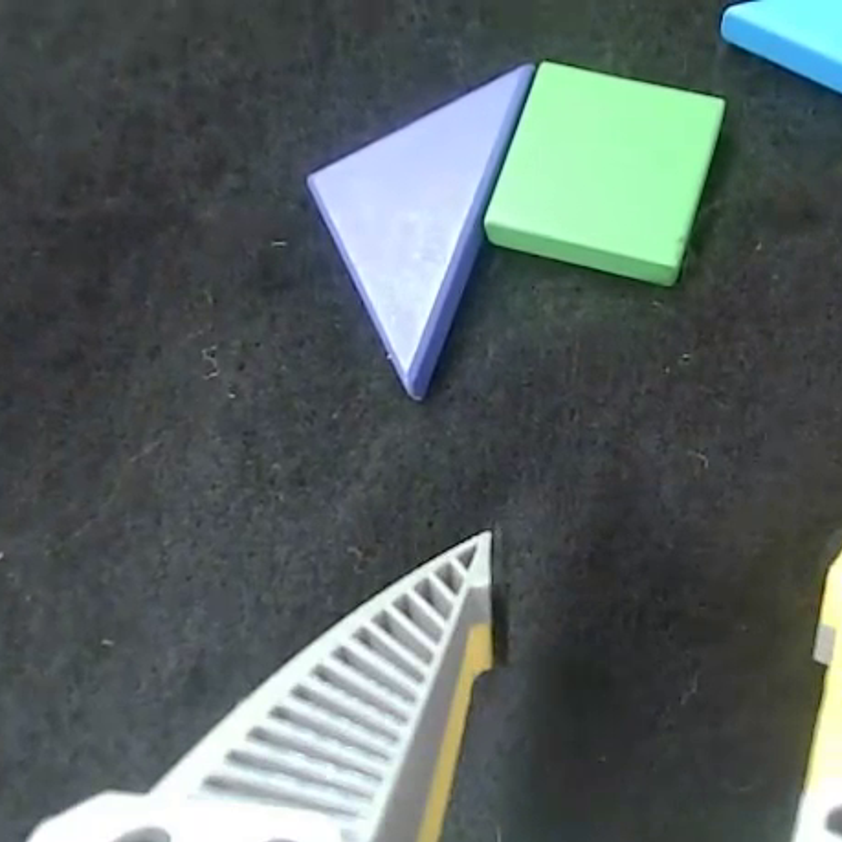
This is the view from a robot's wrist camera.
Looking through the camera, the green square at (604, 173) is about 15 centimeters away.
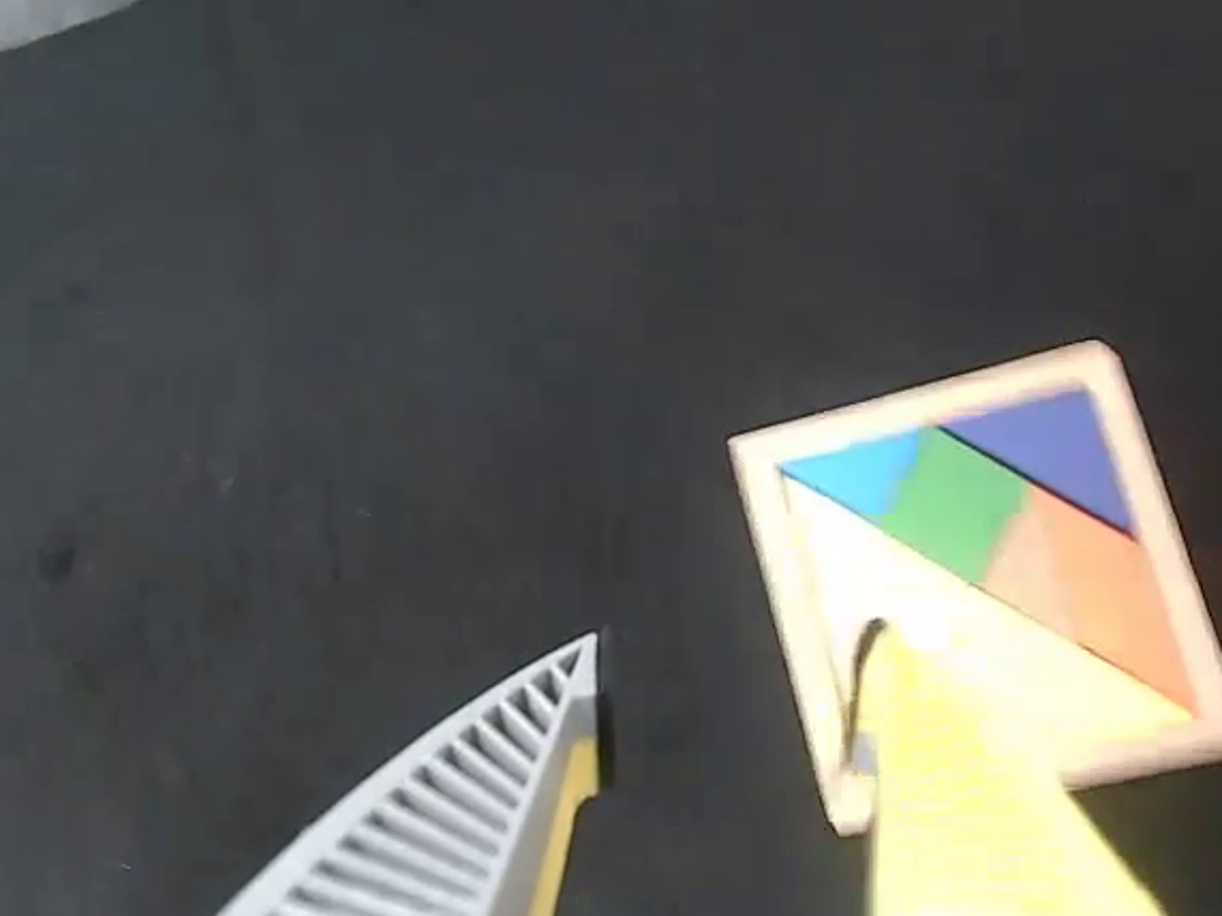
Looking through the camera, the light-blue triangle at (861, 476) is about 30 centimeters away.
